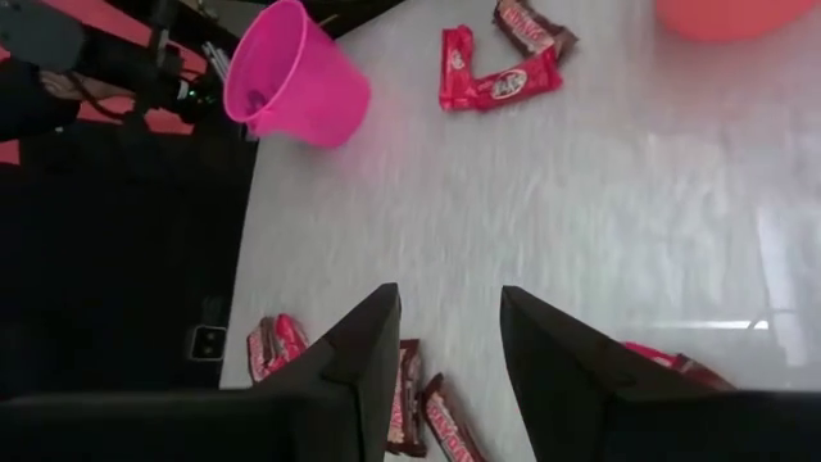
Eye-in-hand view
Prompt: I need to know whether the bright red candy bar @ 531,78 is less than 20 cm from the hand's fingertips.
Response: No.

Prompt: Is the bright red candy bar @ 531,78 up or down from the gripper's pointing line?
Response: Up.

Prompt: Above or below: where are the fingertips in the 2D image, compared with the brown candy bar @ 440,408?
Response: Above.

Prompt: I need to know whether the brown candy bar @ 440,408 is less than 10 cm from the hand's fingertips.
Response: No.

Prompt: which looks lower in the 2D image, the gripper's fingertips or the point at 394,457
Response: The point at 394,457.

